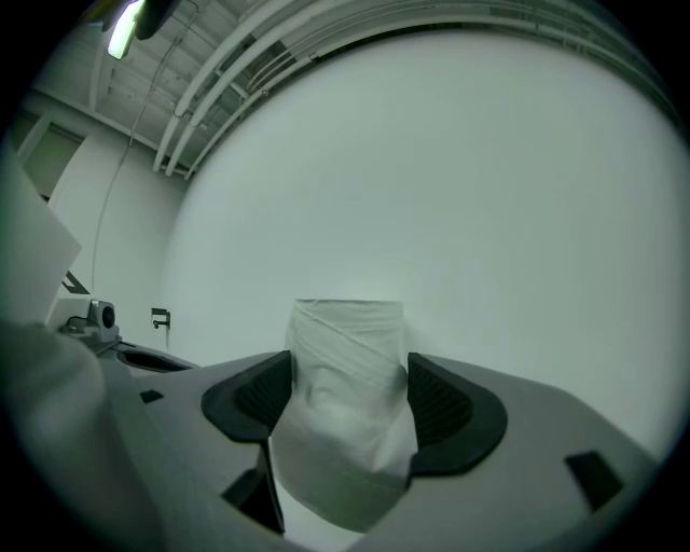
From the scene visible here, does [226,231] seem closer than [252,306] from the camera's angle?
No

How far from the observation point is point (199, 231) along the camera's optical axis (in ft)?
1.704

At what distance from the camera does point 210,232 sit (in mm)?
440

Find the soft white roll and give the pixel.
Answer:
(350, 368)

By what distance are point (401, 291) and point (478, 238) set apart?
0.310 ft

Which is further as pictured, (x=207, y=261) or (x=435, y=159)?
(x=207, y=261)

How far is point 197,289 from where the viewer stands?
410 millimetres

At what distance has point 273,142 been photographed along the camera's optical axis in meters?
0.378

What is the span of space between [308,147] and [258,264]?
0.259 metres

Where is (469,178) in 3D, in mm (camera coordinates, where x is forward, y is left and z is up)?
(143, -140, 108)

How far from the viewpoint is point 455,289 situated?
136 millimetres

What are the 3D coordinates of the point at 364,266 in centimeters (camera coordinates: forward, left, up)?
(18.0, -2.1, 0.8)

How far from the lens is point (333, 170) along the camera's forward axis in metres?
0.233

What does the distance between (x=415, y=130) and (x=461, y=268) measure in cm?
21.2

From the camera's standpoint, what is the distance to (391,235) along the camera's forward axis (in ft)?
0.568

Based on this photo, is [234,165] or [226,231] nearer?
[226,231]

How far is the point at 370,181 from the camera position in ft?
0.652

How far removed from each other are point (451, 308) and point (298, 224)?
0.230 metres
